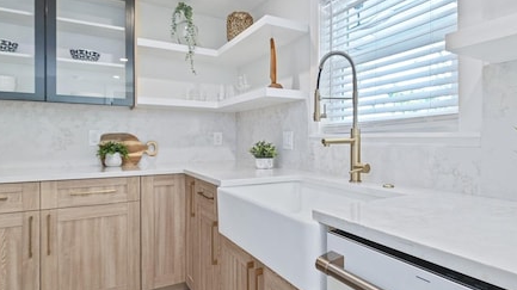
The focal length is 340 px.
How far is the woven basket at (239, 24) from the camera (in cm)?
272.3
